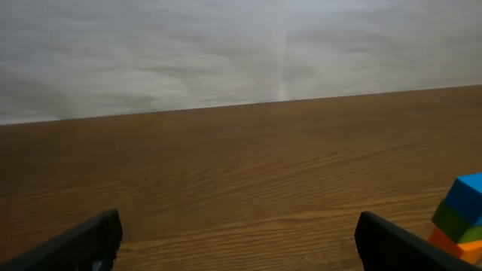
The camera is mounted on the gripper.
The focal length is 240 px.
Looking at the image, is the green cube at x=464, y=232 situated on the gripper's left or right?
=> right
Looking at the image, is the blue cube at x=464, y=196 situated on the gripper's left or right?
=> right
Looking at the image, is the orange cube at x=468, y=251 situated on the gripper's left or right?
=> right
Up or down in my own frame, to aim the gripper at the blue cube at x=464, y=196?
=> down
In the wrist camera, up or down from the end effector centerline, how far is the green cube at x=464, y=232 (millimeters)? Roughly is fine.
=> 90 mm down
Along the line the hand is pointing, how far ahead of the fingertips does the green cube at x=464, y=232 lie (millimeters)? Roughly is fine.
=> 82 mm
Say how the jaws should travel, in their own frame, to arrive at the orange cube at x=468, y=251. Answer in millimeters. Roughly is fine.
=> 197 mm right, 107 mm down, 77 mm forward
